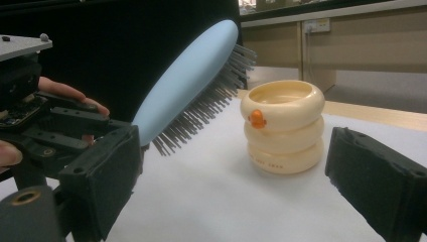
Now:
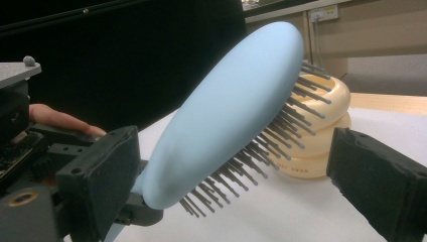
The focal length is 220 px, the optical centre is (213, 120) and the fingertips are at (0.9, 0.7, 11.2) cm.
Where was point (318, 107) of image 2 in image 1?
[293, 109]
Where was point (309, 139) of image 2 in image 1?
[284, 138]
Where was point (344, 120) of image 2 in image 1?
[319, 124]
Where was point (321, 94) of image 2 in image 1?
[297, 98]
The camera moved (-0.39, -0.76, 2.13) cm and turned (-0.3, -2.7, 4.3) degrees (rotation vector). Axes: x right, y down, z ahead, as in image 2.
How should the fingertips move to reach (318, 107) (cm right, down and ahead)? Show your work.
Match in image 1: (293, 109)
Lens distortion: small, but the parallax is too slight for a reliable depth
Depth by eye ≈ 21.7 cm
Right of the camera = (x - centre x) × depth / focal length = (318 - 213) × 21.7 / 220 = 10.4 cm
Down from the camera = (y - centre y) × depth / focal length = (107 - 120) × 21.7 / 220 = -1.3 cm
Offset = (right, down, depth) - fingertips = (10.4, -1.3, 21.7) - (0.9, 0.7, 11.2) = (9.5, -2.0, 10.5) cm
Between the fingers? no
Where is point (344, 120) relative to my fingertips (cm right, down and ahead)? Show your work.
Match in image 1: (319, 124)
Lens distortion: small, but the parallax is too slight for a reliable depth
Depth by eye ≈ 23.9 cm
Right of the camera ≈ 14.5 cm
Down from the camera ≈ 0.0 cm
Offset = (right, down, depth) - fingertips = (14.5, 0.0, 23.9) - (0.9, 0.7, 11.2) = (13.6, -0.7, 12.7) cm
Between the fingers? no
